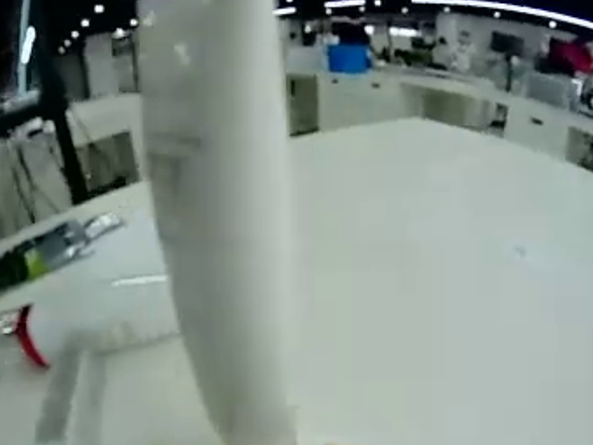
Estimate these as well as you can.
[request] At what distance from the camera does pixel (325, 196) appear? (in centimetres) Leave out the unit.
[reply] 44.3
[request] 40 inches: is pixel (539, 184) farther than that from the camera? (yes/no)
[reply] No.
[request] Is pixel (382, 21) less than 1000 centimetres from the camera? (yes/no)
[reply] Yes.
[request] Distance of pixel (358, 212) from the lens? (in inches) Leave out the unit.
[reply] 15.8
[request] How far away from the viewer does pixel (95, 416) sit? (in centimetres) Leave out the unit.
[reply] 16.2
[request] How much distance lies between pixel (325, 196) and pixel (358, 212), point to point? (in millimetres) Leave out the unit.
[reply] 57
